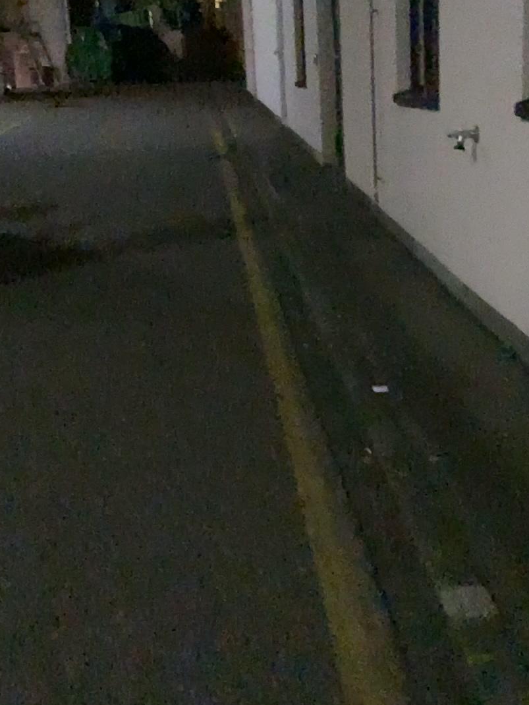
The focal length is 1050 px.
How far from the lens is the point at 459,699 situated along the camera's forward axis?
2.25 metres

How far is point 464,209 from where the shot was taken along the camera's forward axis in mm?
4801

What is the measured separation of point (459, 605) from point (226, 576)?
2.03ft

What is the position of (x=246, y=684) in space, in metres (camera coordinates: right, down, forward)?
(-0.04, 0.72, 2.33)

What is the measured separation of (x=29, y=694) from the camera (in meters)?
2.33

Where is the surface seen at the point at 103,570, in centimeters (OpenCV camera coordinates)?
(-43, 58, 285)

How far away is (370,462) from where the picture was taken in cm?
344

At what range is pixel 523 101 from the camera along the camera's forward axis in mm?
3892

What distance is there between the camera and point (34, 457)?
141 inches

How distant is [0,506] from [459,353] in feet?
6.54

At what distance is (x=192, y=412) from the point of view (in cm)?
395

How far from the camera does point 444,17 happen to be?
468 cm

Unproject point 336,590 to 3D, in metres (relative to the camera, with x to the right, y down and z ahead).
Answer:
(0.18, 0.60, 2.68)

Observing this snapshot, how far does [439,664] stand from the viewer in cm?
238
